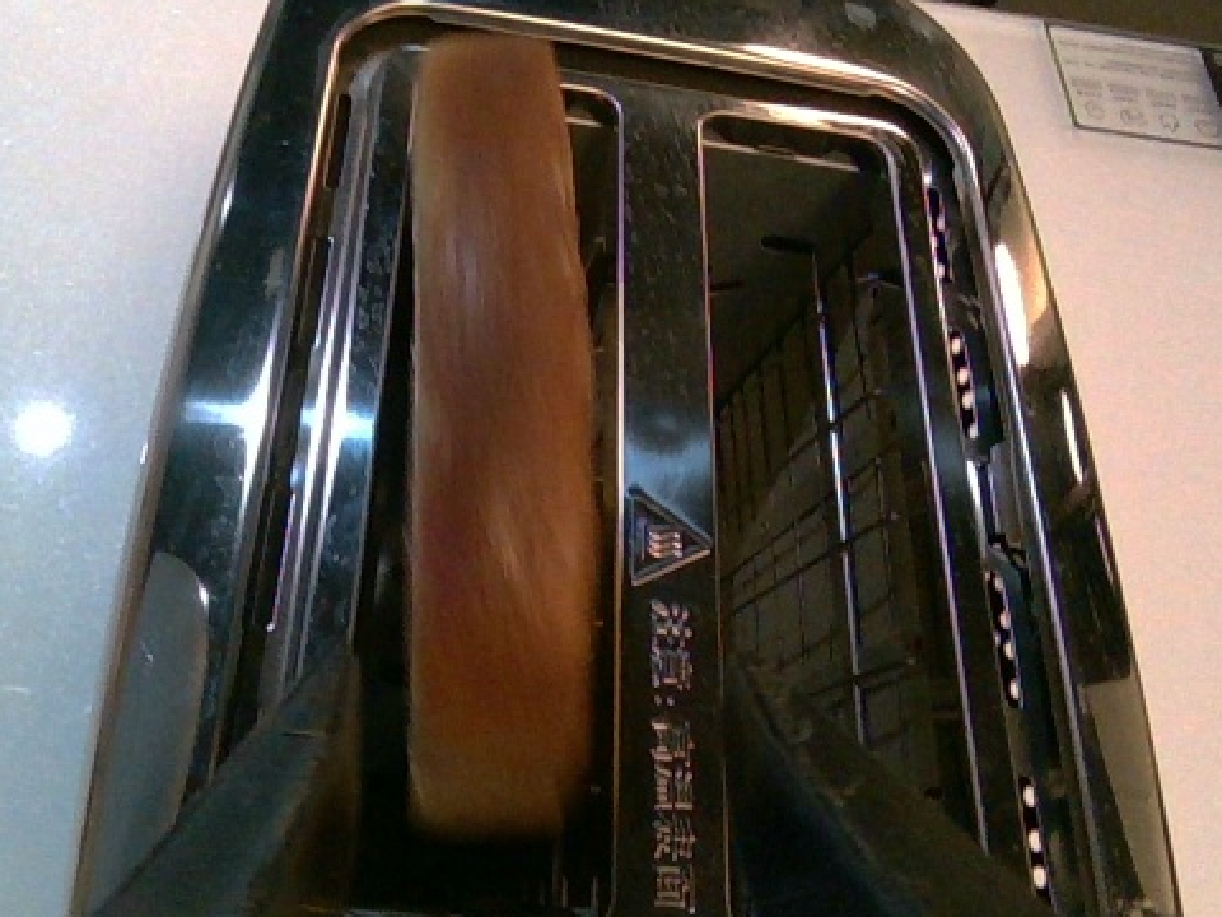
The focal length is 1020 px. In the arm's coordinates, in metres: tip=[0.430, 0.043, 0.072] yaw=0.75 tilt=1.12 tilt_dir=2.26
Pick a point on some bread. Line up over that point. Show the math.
Bread: at (502, 413)
Where the gripper would land: (517, 718)
Error right in the picture ≈ -0.005 m
Error up in the picture ≈ 0.030 m
Picture right, in the arm's axes = (cos(yaw), sin(yaw)) = (cos(0.75), sin(0.75)) = (0.732, 0.682)
Picture up, in the arm's axes = (-sin(yaw), cos(yaw)) = (-0.682, 0.732)
Move = error right × picture right + error up × picture up = -0.005 × (0.732, 0.682) + 0.030 × (-0.682, 0.732) = (-0.024, 0.019) m
Goal = tip + move = (0.430, 0.043) + (-0.024, 0.019) = (0.406, 0.062) m
Distance to move = √((-0.024)² + 0.019²) = 0.031 m
Already lined up (within 0.02 m)? 0.031 ≥ 0.02, so no
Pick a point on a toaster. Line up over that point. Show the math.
Toaster: at (665, 11)
Where the gripper would land: (517, 718)
Error right in the picture ≈ 0.031 m
Error up in the picture ≈ 0.143 m
Picture right, in the arm's axes = (cos(yaw), sin(yaw)) = (cos(0.75), sin(0.75)) = (0.732, 0.682)
Picture up, in the arm's axes = (-sin(yaw), cos(yaw)) = (-0.682, 0.732)
Move = error right × picture right + error up × picture up = 0.031 × (0.732, 0.682) + 0.143 × (-0.682, 0.732) = (-0.075, 0.126) m
Goal = tip + move = (0.430, 0.043) + (-0.075, 0.126) = (0.355, 0.169) m
Distance to move = √((-0.075)² + 0.126²) = 0.147 m
Already lined up (within 0.02 m)? 0.147 ≥ 0.02, so no
